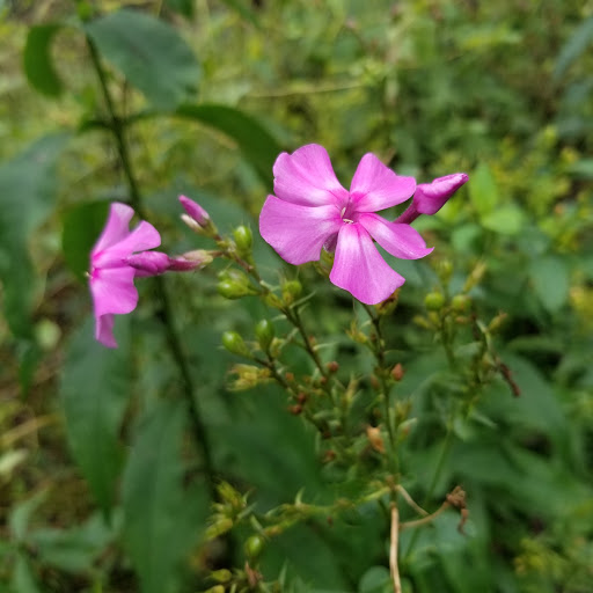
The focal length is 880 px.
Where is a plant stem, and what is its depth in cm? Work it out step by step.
Pixel: (156, 280)
Endpoints: (87, 37), (212, 496)
Apparent size = √((212 − 87)² + (496 − 37)²) = 476 px
Physical size ≈ 12.0 cm
Distance from the camera = focal length × physical size / apparent size = 880 × 12.0 / 476 = 22.2 cm
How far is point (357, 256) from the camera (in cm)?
13.0
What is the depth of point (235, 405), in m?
0.245
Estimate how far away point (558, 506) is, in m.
0.223
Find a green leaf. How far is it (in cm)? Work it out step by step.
Pixel: (97, 408)
Endpoints: (90, 320), (104, 512)
Apparent size = √((104 − 90)² + (512 − 320)²) = 193 px
Physical size ≈ 4.4 cm
Distance from the camera = focal length × physical size / apparent size = 880 × 4.4 / 193 = 20.1 cm
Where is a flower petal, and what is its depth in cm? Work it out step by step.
Pixel: (363, 266)
Endpoints: (339, 231), (383, 300)
Apparent size = √((383 − 339)² + (300 − 231)²) = 82 px
Physical size ≈ 1.2 cm
Distance from the camera = focal length × physical size / apparent size = 880 × 1.2 / 82 = 12.9 cm
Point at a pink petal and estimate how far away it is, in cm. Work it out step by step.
Pixel: (298, 228)
Endpoints: (260, 224), (336, 232)
Apparent size = √((336 − 260)² + (232 − 224)²) = 76 px
Physical size ≈ 1.1 cm
Distance from the camera = focal length × physical size / apparent size = 880 × 1.1 / 76 = 12.7 cm
